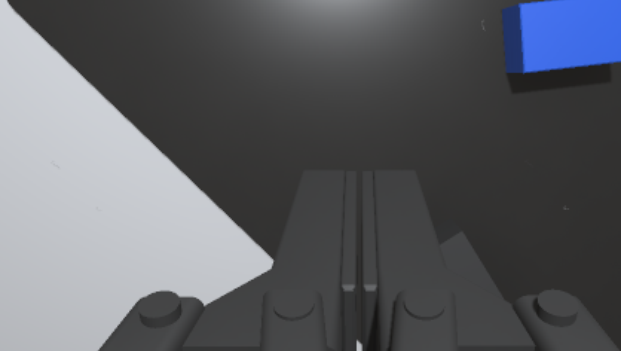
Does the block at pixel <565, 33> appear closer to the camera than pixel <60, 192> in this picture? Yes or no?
Yes
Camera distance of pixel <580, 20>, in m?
0.332 m
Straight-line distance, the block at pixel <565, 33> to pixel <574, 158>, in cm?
8.8 cm
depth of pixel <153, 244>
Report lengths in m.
0.394 m
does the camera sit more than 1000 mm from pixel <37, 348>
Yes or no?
No
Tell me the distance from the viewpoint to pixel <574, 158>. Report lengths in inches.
15.0 in
